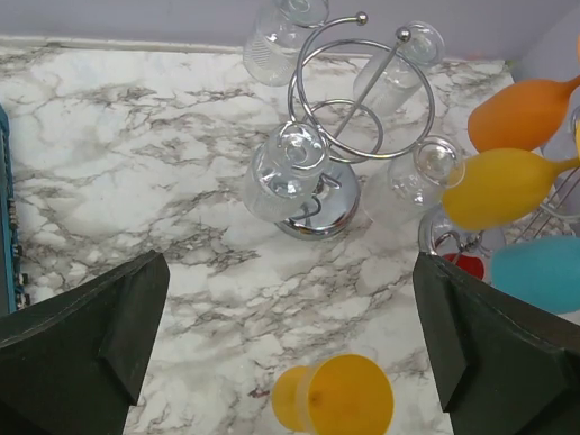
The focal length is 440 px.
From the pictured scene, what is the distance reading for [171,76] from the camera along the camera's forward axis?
25.58 inches

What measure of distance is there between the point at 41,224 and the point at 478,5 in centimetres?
72.3

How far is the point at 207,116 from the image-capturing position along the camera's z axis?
64.3cm

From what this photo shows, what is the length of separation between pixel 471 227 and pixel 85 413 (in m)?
0.443

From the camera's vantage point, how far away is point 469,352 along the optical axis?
0.104 meters

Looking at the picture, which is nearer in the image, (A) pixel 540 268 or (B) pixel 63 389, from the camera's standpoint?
(B) pixel 63 389

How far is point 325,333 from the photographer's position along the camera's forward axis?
1.901ft

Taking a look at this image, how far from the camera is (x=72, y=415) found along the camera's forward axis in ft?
0.313

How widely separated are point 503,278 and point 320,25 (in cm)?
31.3

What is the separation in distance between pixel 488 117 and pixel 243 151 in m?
0.329

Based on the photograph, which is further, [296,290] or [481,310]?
[296,290]

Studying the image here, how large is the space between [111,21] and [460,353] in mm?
667

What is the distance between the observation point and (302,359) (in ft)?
1.840

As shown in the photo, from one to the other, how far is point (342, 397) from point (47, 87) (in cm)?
54.0

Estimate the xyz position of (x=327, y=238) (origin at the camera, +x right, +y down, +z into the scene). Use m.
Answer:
(0.054, 0.030, 0.625)

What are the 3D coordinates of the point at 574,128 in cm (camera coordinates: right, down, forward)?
(22.5, -7.0, 33.4)

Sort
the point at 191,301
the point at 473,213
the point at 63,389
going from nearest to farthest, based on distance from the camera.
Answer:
the point at 63,389 → the point at 473,213 → the point at 191,301

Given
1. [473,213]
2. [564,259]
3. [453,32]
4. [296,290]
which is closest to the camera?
[564,259]

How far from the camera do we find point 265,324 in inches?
22.21

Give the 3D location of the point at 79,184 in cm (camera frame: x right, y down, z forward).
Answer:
(-26.6, -4.1, 56.4)

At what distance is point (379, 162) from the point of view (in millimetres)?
692

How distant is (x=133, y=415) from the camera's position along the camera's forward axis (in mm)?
495

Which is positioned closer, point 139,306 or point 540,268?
point 139,306
